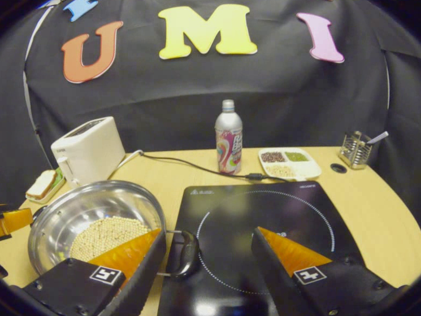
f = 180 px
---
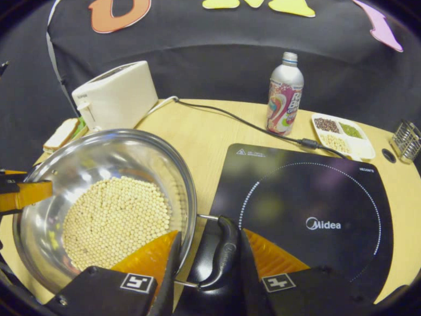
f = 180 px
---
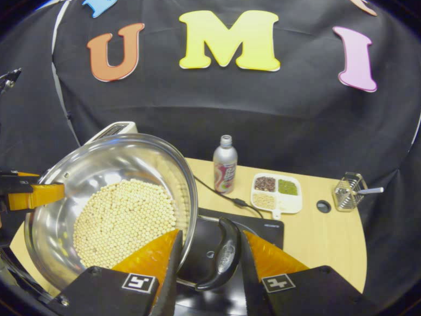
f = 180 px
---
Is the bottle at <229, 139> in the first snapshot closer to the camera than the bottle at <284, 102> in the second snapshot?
no
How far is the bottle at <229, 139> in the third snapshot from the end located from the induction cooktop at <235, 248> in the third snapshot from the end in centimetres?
27.2
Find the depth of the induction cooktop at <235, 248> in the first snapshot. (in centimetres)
20.1
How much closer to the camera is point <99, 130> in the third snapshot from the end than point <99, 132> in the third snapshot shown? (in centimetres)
14.5
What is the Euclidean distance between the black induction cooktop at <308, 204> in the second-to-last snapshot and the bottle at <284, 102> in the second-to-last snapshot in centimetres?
22.5
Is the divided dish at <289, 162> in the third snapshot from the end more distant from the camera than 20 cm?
yes
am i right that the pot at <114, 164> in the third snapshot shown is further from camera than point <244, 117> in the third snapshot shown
no
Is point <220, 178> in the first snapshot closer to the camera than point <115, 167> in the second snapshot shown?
no
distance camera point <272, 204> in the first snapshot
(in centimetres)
27.0
